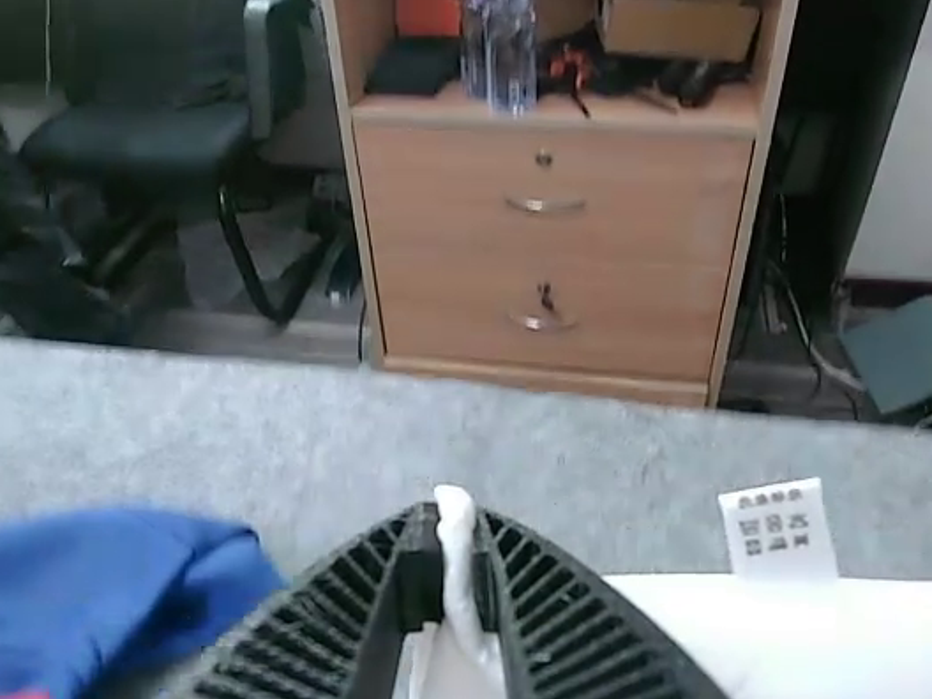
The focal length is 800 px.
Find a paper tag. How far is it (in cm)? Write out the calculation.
Pixel: (779, 519)
Edge pixels: (768, 486), (786, 578)
Span in the image = sqrt((786 - 768)**2 + (578 - 486)**2) = 94 px
Actual span ~ 1.7 cm
Distance from the camera = focal length * actual span / span in the image = 800 * 1.7 / 94 = 14.5 cm
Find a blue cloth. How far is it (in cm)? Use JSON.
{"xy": [92, 586], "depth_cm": 28.9}
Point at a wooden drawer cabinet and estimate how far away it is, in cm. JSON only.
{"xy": [542, 233], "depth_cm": 114.5}
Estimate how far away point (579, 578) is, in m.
0.11
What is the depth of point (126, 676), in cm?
28.6
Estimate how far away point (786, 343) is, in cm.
152.1
